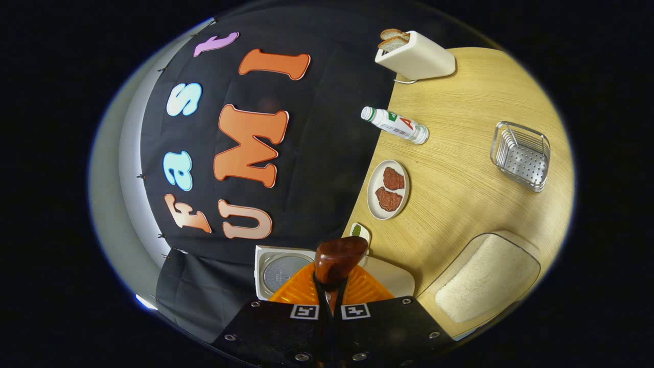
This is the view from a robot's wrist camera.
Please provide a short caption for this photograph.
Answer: Gripper above a wooden tabletop
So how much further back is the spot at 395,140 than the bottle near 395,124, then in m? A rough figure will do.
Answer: 0.19 m
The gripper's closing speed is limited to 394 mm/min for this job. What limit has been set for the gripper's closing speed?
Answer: The gripper's closing speed is limited to 394 mm/min.
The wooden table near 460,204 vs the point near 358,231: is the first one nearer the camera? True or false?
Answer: True
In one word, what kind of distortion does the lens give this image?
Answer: Fisheye
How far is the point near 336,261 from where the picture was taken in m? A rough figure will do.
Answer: 0.08 m
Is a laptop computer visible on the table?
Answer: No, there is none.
